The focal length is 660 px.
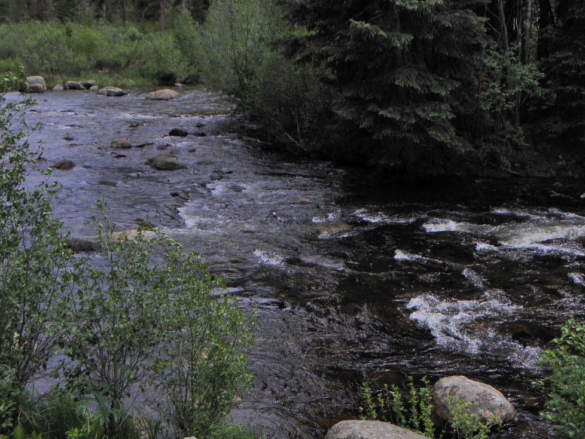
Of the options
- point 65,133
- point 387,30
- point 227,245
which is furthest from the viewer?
point 65,133

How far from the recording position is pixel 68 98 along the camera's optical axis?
3441 cm

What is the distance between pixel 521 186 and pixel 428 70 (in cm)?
399

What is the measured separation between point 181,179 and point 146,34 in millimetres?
35133

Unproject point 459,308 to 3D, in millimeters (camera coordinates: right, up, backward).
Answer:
(2598, -1392, -10229)

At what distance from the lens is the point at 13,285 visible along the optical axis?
5.84m

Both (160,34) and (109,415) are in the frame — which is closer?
(109,415)

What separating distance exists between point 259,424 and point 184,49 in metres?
36.5

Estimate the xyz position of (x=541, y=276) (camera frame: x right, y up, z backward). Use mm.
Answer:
(4317, -981, -11335)

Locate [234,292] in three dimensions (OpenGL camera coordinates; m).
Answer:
(-0.93, -1.19, -10.85)

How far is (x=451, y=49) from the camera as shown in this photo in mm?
16487

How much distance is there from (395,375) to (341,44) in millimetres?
11072

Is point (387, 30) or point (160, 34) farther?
point (160, 34)

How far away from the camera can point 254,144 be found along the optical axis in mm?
23170

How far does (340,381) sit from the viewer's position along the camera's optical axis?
8307 millimetres

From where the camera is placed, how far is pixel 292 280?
452 inches

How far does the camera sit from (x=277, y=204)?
16145 millimetres

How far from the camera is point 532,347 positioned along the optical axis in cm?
898

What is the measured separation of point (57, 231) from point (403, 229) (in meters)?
9.20

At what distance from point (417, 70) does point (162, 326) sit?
11896mm

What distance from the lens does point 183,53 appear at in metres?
41.4

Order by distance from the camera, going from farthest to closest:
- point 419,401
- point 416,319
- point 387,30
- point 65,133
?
point 65,133
point 387,30
point 416,319
point 419,401
